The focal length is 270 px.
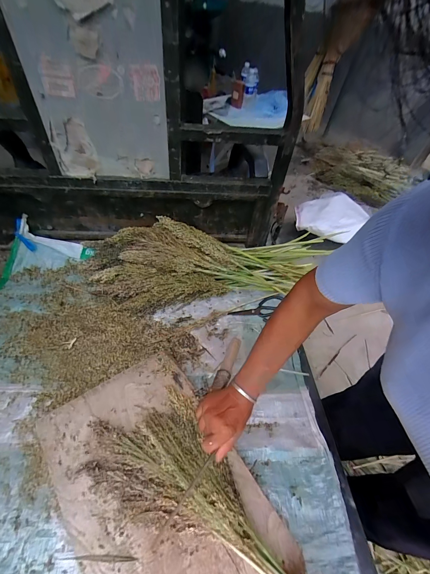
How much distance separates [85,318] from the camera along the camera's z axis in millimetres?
740

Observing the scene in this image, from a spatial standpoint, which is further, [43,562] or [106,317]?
[106,317]

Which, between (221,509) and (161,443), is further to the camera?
(161,443)

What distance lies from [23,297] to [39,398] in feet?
1.064

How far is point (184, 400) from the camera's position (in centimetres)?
58.5

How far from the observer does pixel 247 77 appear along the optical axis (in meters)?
1.713

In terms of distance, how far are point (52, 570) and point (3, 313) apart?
1.934 feet

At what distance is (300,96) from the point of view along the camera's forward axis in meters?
0.628

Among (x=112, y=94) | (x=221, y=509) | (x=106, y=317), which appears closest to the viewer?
(x=221, y=509)

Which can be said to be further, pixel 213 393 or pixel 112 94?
pixel 112 94

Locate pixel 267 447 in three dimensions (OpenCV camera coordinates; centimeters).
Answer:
(11.4, 34.9, 57.8)

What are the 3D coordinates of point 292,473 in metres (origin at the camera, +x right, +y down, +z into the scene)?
(0.162, 0.390, 0.556)

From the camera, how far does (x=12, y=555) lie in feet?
1.490

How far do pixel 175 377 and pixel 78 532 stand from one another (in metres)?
0.298

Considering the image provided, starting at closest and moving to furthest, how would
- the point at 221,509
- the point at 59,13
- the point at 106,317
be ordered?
the point at 221,509
the point at 59,13
the point at 106,317

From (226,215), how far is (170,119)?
0.333 meters

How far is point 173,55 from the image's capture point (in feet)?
1.892

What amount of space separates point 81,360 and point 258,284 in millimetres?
550

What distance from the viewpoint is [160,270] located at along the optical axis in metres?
0.762

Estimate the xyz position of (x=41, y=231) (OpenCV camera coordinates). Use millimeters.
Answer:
(-566, -182, 869)

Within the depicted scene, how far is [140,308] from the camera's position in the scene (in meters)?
0.767

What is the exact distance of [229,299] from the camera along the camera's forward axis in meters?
0.837

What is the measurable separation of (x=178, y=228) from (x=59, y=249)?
0.399 m
